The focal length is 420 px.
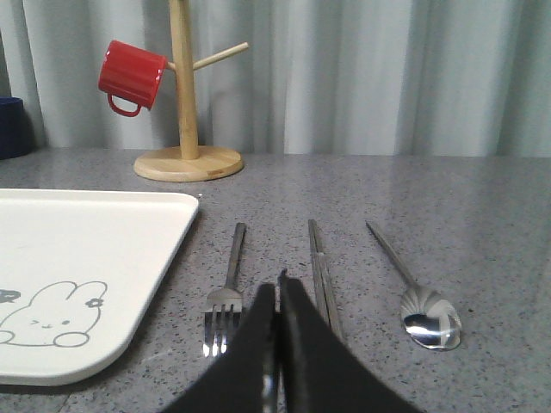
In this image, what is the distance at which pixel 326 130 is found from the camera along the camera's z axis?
666 mm

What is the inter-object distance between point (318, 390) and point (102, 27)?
0.688 m

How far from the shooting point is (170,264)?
1.072 ft

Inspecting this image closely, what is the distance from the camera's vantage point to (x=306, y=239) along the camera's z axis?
0.392 m

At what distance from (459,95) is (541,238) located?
0.993ft

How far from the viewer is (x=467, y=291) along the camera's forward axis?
0.316 metres

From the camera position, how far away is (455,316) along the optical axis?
0.896 feet

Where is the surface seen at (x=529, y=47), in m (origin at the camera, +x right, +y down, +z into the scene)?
(0.364, -0.211, 0.607)

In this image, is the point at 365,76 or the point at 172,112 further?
the point at 172,112

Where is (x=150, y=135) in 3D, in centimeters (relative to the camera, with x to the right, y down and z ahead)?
(-19.8, -9.9, 68.7)

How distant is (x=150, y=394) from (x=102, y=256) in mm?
163

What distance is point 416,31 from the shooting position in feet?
1.972

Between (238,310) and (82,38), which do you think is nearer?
(238,310)

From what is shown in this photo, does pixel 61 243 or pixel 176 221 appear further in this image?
pixel 176 221

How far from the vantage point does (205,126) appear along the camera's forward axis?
678 millimetres

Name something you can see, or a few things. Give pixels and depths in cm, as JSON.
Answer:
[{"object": "fork", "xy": [228, 288], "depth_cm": 30.2}, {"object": "tray", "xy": [104, 233], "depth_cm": 39.4}, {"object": "spoon", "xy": [417, 297], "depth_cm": 29.6}]

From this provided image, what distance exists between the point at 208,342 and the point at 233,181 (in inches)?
12.10

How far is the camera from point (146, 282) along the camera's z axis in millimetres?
318
